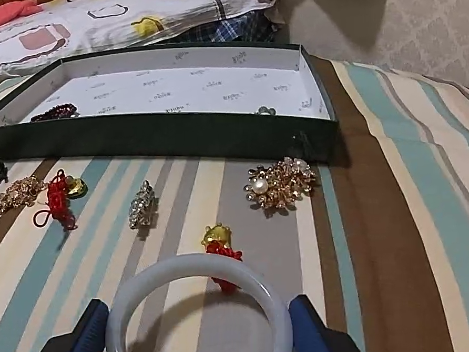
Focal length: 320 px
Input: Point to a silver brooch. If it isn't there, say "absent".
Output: <144, 205>
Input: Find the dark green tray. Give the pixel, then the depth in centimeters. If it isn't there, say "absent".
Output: <154, 137>, 22.3 cm
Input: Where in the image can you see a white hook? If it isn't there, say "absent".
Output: absent
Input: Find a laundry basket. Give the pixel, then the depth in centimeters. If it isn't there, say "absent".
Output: absent
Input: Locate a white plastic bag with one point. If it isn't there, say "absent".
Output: absent
